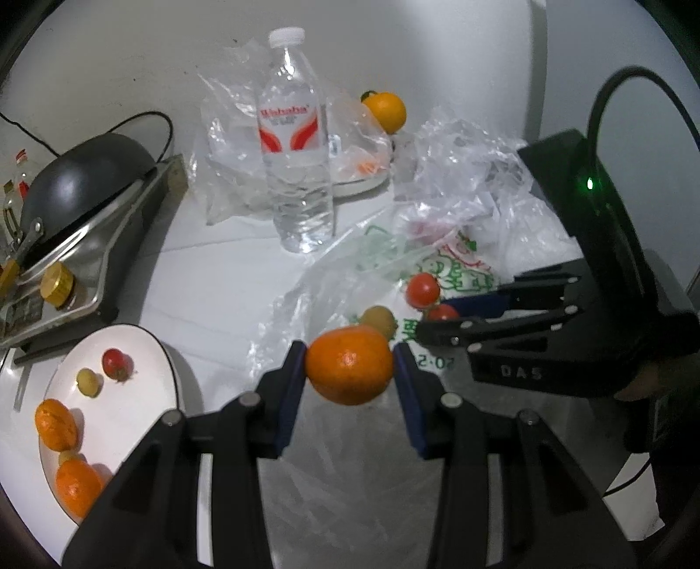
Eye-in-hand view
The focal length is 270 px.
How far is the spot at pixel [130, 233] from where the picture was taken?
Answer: The camera is 24.6 centimetres from the spot at pixel [130, 233].
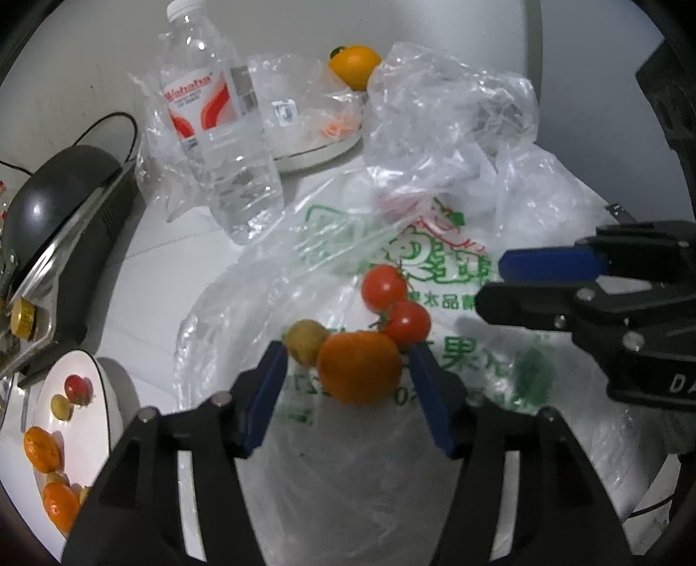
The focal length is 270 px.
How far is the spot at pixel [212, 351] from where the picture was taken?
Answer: The camera is 11.9 centimetres from the spot at pixel [212, 351].
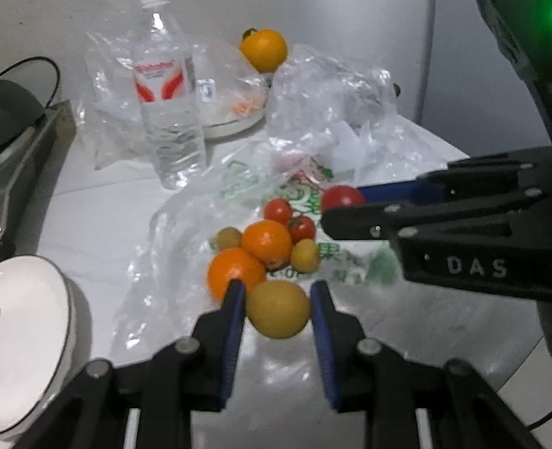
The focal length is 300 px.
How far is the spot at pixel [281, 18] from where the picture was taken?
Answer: The camera is 56.4 centimetres from the spot at pixel [281, 18].
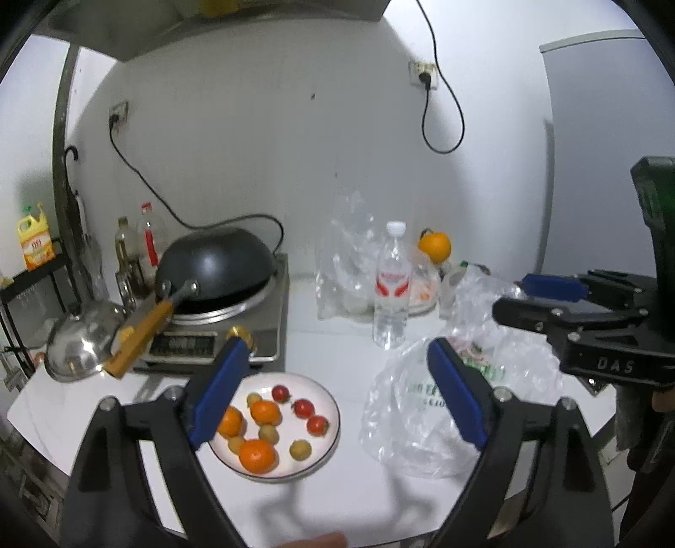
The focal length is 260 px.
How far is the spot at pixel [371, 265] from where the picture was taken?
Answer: The camera is 46.5 centimetres from the spot at pixel [371, 265].
